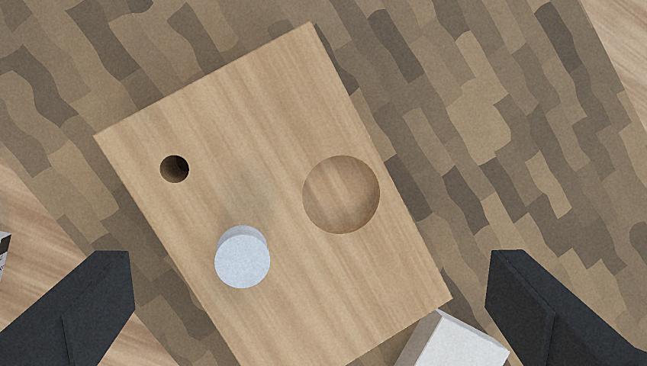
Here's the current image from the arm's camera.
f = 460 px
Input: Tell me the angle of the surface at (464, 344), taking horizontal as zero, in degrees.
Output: 0
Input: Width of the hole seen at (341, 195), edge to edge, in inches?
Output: 1.3
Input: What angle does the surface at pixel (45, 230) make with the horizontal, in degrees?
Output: 0
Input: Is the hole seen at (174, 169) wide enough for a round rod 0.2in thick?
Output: Yes.
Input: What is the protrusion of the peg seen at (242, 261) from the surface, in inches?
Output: 0.7
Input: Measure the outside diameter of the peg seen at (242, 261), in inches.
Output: 0.8
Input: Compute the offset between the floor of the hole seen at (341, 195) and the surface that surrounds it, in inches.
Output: 0.3
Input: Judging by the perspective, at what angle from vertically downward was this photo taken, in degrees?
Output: 13
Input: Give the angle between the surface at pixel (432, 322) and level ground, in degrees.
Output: 90
